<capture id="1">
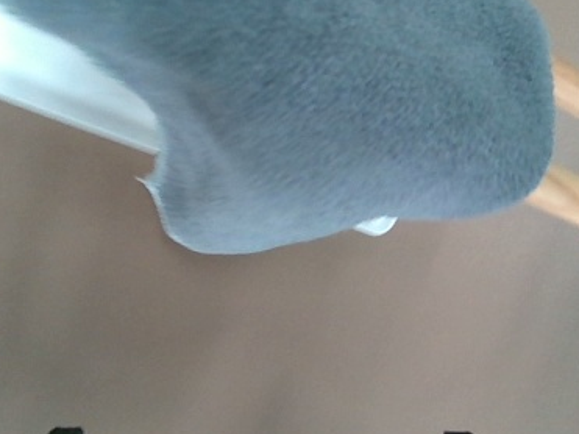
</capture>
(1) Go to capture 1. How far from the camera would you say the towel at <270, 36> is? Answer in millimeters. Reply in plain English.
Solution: Depth: 127 mm.
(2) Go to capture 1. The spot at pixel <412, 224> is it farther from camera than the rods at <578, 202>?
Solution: Yes
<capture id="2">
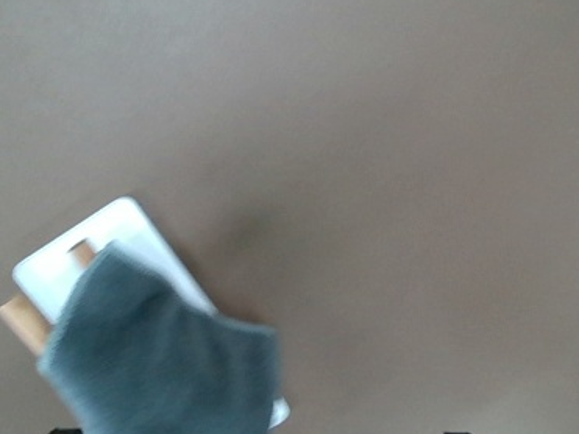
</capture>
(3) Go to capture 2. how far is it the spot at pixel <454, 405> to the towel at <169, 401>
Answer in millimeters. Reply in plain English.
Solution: Around 299 mm.
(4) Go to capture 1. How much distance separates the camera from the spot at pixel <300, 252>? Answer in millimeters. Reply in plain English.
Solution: Roughly 291 mm from the viewpoint.
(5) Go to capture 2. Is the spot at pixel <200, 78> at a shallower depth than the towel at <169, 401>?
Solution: No
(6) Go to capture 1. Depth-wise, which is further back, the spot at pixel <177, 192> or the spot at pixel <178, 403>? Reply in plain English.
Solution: I think the spot at pixel <178, 403>.
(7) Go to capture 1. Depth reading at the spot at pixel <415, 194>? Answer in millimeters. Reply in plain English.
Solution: It's roughly 154 mm from the lens.
